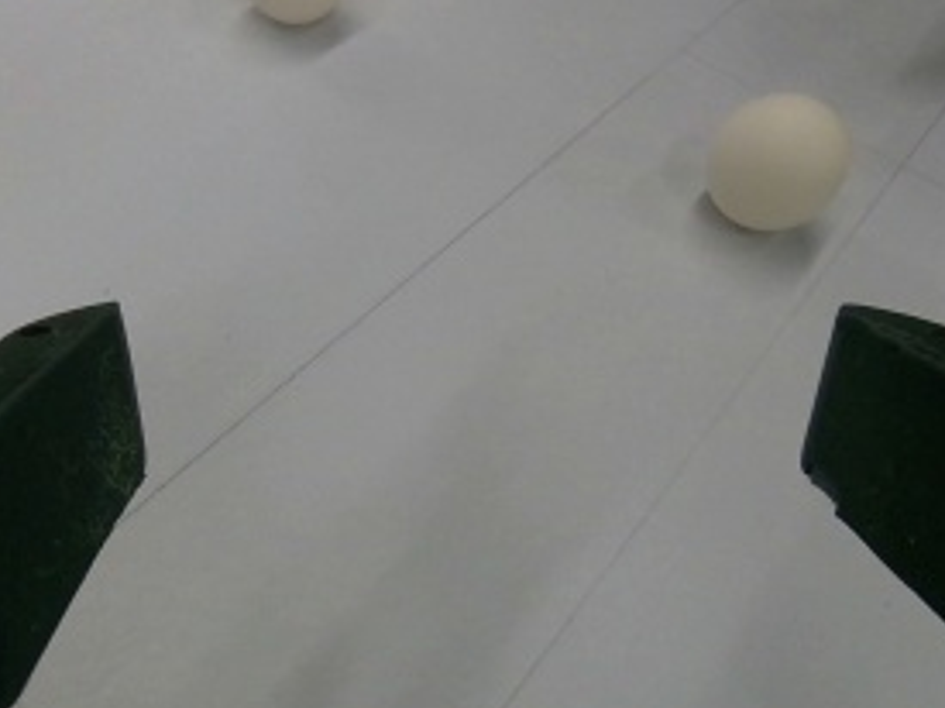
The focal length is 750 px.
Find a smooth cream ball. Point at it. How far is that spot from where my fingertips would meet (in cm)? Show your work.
Where the fingertips would meet: pixel (458, 369), depth ~ 10.8 cm
Smooth cream ball: pixel (781, 142), depth ~ 21.1 cm
Ahead = object depth - fingertip depth = 21.1 - 10.8 = 10.3 cm
Right of the fingertips ~ 9.7 cm
Down from the fingertips ~ -6.9 cm
Distance = sqrt(ahead**2 + right**2 + down**2) = sqrt(10.3**2 + 9.7**2 + (-6.9)**2) = 15.7 cm
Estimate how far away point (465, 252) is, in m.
0.23
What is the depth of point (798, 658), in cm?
16.7
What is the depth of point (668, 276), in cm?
22.7
